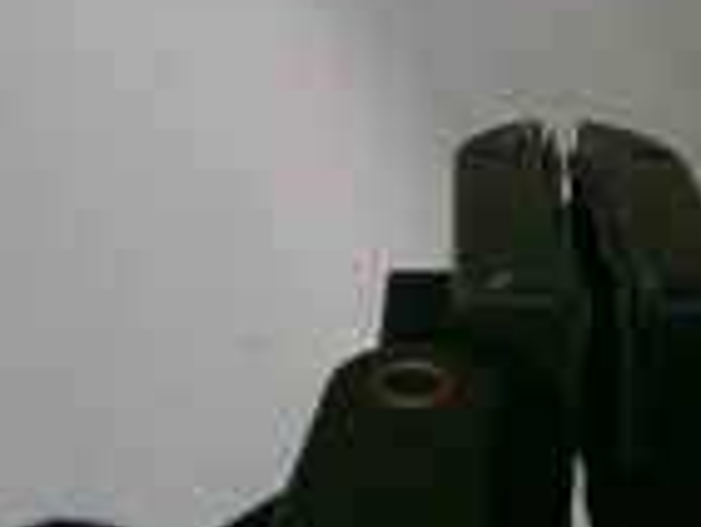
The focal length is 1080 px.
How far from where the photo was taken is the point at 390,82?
0.216 metres

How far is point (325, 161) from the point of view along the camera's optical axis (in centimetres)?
21.4

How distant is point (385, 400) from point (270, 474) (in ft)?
0.445

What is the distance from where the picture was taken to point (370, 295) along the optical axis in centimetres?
20.6

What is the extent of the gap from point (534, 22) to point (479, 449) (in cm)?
16.3

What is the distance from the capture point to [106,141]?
223 mm

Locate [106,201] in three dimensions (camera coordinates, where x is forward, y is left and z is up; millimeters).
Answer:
(220, 48, 13)

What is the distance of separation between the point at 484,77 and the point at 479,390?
0.495ft

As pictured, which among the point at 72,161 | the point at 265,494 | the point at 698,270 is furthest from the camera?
the point at 72,161

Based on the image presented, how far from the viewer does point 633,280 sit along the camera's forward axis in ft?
0.256

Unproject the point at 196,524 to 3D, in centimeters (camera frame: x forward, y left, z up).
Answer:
(20.2, 2.6, -4.5)

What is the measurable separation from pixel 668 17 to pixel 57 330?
13.5cm

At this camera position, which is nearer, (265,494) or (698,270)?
(698,270)

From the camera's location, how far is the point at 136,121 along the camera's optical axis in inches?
8.79

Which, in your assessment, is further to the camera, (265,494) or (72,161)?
(72,161)

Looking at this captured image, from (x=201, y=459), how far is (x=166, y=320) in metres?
0.027

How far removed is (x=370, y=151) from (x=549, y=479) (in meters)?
0.141

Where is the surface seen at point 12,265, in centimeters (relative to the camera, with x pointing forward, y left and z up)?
(22.0, 6.5, 0.0)

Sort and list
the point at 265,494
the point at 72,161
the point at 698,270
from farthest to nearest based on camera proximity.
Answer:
the point at 72,161 → the point at 265,494 → the point at 698,270

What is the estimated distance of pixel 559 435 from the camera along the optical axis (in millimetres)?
78

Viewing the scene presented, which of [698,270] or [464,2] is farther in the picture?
[464,2]

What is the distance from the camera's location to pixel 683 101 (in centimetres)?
20.5

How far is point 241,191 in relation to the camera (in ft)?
0.708
